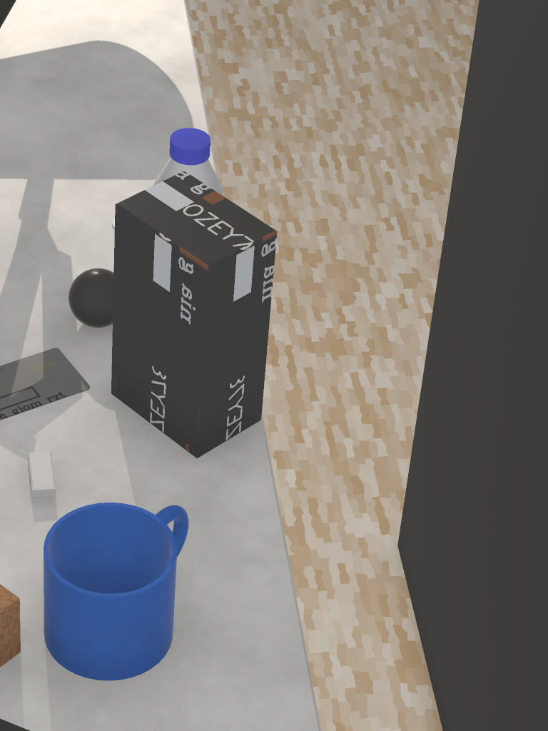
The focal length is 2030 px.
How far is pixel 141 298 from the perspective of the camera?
1.413m

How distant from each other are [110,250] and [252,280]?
0.905 feet

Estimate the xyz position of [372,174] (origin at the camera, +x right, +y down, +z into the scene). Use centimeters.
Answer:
(16.6, -32.0, 340.4)

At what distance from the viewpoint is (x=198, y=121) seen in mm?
1786

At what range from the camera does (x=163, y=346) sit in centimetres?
141.9

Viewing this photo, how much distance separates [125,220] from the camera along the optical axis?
1.386m

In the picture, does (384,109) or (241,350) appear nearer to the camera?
(241,350)

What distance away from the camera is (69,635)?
126.7 cm

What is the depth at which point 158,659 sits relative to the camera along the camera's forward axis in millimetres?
1296

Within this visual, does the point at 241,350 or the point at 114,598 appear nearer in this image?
the point at 114,598

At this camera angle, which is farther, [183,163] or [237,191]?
[237,191]

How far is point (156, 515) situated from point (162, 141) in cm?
53.8

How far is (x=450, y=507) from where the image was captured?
2407 millimetres

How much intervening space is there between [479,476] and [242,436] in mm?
833

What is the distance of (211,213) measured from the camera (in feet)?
4.544

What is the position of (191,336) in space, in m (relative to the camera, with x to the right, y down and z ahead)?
(-0.056, -0.020, 1.388)

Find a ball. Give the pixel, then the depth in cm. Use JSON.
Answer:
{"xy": [93, 298], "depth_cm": 152.5}

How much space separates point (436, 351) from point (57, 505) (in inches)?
43.94
